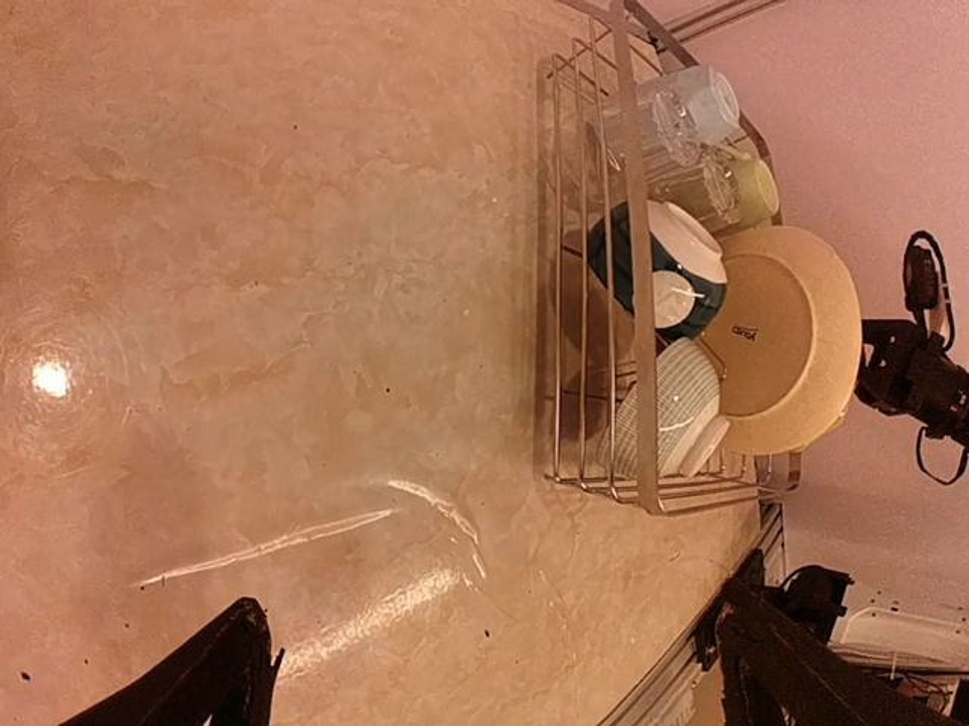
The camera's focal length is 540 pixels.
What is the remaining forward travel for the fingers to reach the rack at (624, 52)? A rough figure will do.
34 cm
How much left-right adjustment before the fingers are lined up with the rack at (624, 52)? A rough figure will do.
10 cm to the right
